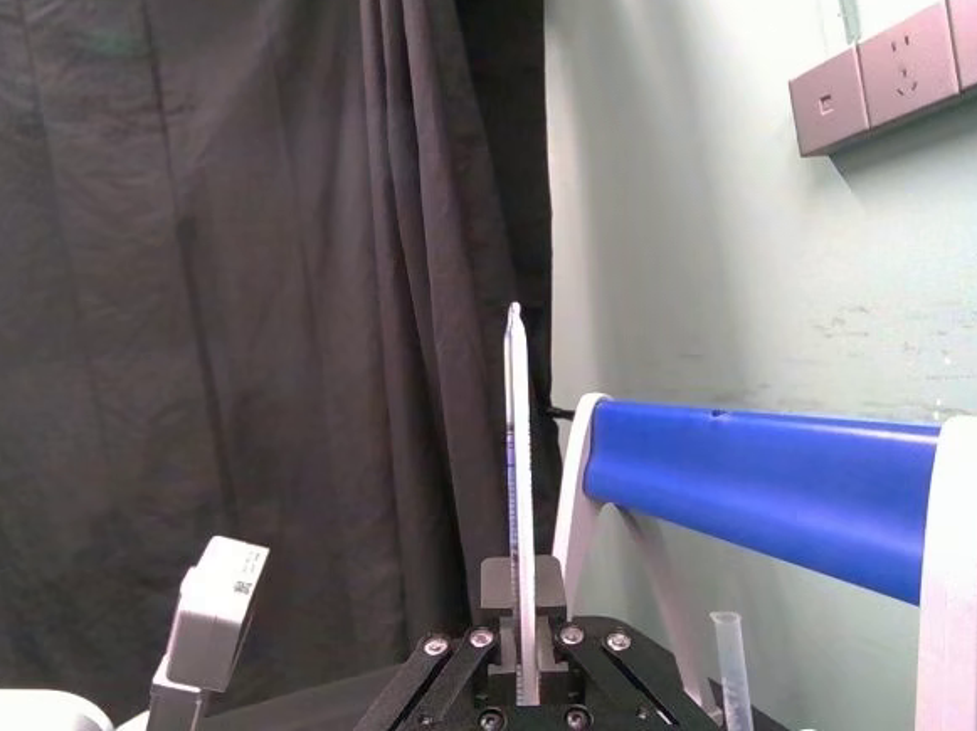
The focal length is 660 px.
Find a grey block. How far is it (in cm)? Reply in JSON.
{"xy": [214, 599], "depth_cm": 23.4}
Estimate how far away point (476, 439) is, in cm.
88.3
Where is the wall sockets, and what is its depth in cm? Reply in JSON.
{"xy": [910, 66], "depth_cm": 58.6}
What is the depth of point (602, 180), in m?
1.145
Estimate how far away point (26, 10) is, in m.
1.078
